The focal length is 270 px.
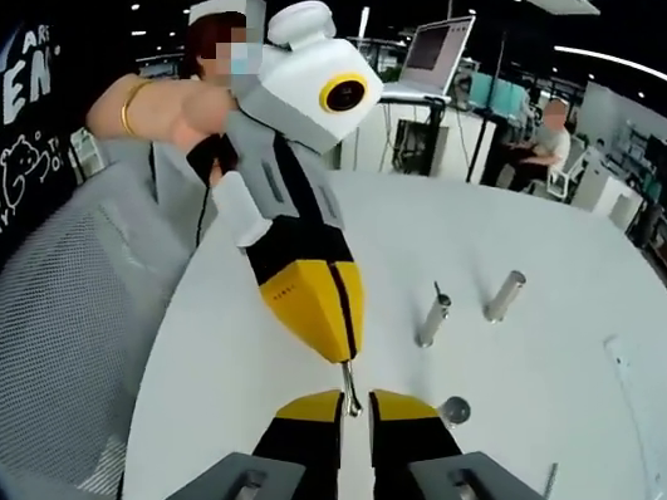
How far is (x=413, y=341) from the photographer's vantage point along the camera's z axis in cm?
23.6

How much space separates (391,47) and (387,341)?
5.22 m

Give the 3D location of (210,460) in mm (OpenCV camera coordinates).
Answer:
(-98, 158, 140)

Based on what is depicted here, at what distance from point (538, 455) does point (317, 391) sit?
216 millimetres

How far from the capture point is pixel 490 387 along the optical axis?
0.19 meters

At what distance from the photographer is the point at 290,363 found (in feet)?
0.71

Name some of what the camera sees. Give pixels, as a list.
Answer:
- cotter pin [353, 386]

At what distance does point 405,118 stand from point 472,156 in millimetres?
560

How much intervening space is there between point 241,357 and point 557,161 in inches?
103.87

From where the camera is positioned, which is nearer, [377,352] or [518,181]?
[377,352]

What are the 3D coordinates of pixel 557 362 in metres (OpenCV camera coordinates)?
(0.252, 0.120, 0.201)

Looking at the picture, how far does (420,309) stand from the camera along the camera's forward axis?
266 millimetres

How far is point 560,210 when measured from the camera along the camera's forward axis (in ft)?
1.71

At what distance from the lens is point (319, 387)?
0.20 meters

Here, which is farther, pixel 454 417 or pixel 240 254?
pixel 240 254

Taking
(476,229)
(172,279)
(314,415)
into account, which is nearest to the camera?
(314,415)

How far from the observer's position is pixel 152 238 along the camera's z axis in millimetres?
279

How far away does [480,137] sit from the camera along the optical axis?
152.1cm
